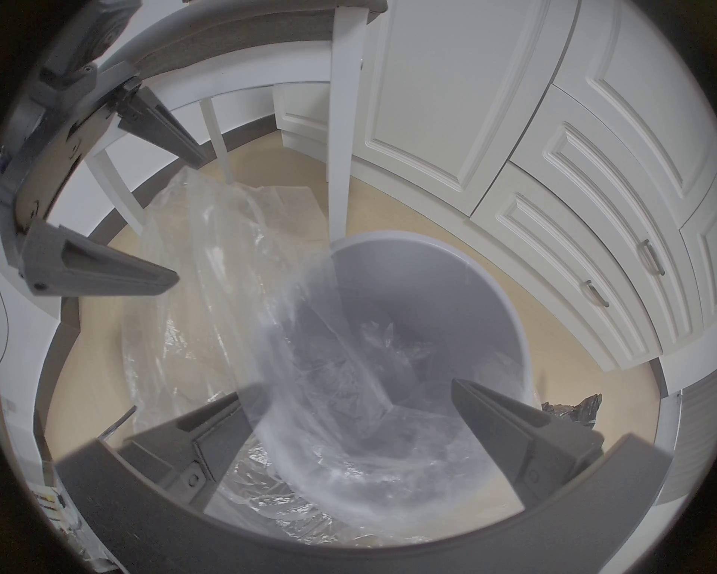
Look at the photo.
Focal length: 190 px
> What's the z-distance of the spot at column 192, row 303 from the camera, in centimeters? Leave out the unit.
36.1
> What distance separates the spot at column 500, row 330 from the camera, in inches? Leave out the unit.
6.2
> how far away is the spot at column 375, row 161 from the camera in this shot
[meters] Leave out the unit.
0.503
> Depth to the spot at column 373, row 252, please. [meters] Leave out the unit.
0.180
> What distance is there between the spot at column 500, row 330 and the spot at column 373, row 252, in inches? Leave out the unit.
5.6
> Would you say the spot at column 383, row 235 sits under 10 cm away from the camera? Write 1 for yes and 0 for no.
0
